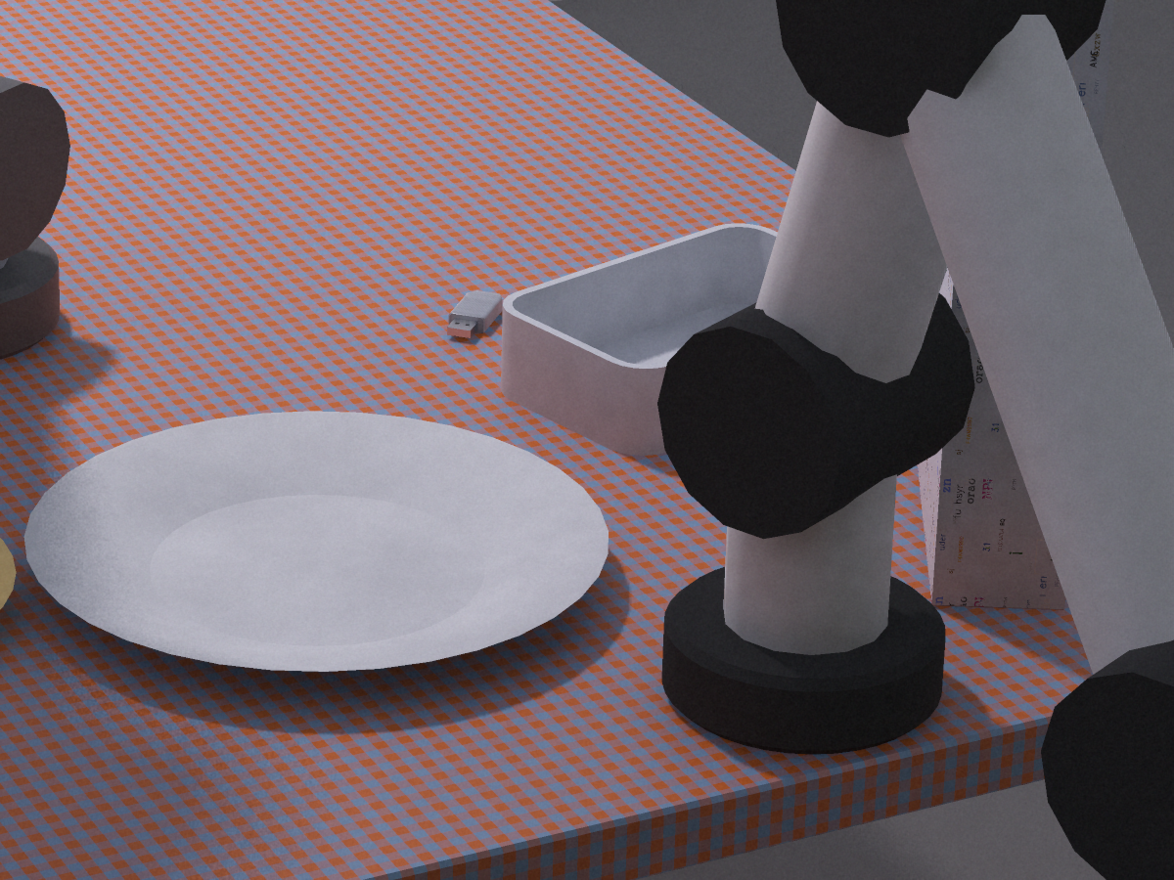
- Which of the plate at pixel column 316, row 541 and the spot at column 783, row 186 is at the greater distance from the camera?
- The spot at column 783, row 186, I'd say.
- i need the depth for the USB stick at pixel column 474, row 314
- Roughly 2.2 metres from the viewpoint.
- Distance, the spot at column 772, row 360 to the plate at pixel column 316, row 541?
- Somewhere around 0.3 metres.
- Where along the depth axis is the spot at column 1144, row 559, counting from the camera?
- I'd estimate 1.6 metres.
- quick q: the spot at column 661, row 338 under 1 metre from the cam?
- No
- Report the depth value at the spot at column 238, row 672.
- The depth is 1.9 metres.
- distance camera the spot at column 382, row 751
- Maybe 1.8 metres.
- Compute the depth of the spot at column 772, row 360 in camera coordinates.
- 1.8 metres.
